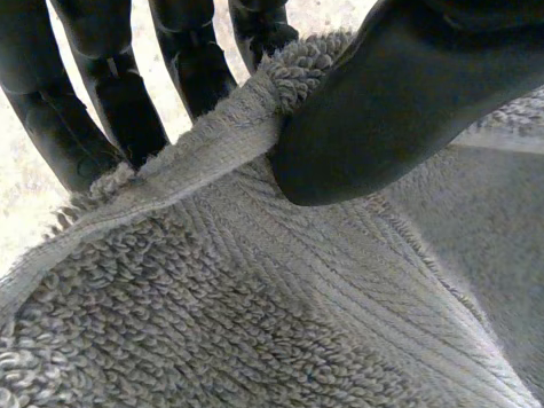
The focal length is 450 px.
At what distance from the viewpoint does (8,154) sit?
50.8 centimetres

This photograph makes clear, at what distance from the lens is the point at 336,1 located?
632mm

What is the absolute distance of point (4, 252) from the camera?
0.511m

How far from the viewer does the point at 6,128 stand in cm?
50.7

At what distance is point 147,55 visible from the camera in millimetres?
554

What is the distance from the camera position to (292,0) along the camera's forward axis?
0.610 m

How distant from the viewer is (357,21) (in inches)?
25.48

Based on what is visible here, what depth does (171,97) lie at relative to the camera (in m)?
0.566
